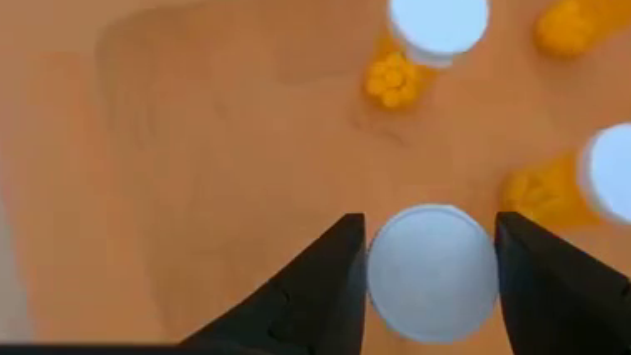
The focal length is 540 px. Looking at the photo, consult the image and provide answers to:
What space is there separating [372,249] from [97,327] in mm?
111

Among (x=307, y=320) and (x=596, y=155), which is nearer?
(x=307, y=320)

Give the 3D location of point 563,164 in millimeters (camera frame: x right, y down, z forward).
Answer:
(76, -4, 158)

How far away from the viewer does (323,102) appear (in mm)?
193

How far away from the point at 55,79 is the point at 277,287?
0.149 meters

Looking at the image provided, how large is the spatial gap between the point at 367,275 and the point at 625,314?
0.154 feet

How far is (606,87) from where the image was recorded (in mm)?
202

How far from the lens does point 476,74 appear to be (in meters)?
0.199

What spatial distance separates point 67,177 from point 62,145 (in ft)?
0.035

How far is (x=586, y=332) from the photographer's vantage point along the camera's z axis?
65mm

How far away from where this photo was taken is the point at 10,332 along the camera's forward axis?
0.176 metres

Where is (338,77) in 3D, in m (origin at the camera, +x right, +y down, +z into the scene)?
(0.009, -0.037, 0.196)

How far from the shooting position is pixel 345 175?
0.622 feet

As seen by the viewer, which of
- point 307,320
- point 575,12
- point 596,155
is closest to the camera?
point 307,320

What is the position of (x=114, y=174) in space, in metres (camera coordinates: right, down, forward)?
(-0.065, -0.002, 0.185)

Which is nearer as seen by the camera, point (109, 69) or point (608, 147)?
point (608, 147)

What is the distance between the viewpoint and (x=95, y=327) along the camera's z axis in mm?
178

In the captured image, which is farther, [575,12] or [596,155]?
[575,12]

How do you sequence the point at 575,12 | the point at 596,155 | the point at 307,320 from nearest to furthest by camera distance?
the point at 307,320 < the point at 596,155 < the point at 575,12

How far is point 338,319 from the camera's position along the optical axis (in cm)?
7.3

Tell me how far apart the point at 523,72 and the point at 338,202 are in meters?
0.089

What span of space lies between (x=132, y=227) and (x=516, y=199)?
13.0 cm

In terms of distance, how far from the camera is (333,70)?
19.6 cm
